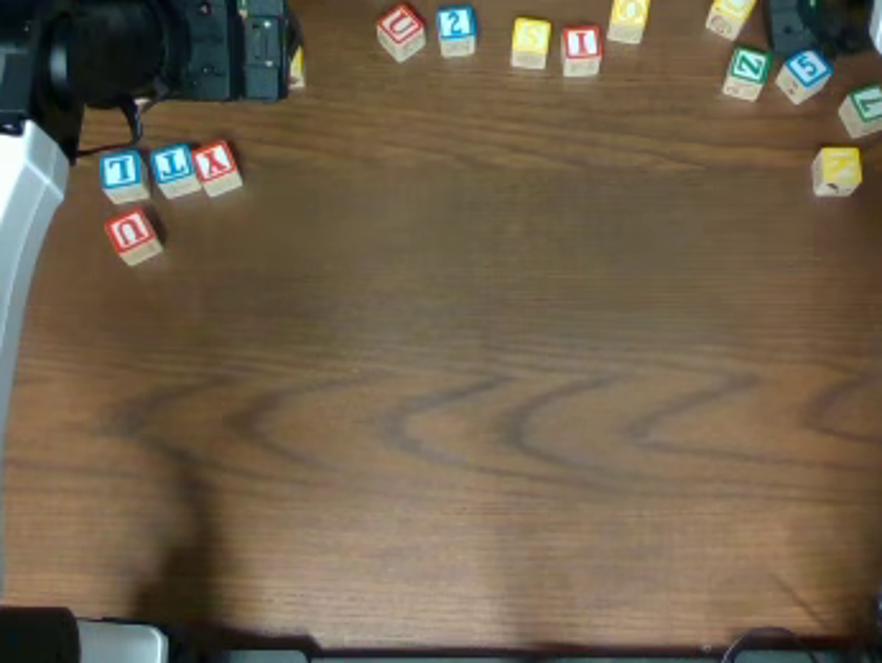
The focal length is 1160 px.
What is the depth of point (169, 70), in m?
0.612
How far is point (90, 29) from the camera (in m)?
0.489
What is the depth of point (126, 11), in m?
0.568
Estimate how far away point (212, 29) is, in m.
0.616
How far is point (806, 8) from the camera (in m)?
0.888
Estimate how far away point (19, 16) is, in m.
0.453
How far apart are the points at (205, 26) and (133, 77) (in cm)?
5.6
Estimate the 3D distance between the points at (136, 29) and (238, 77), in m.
0.077
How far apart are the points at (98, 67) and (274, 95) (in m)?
0.146
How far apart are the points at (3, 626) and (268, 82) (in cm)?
32.0
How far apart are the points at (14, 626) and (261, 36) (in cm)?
33.0
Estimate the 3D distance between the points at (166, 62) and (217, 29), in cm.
3.3
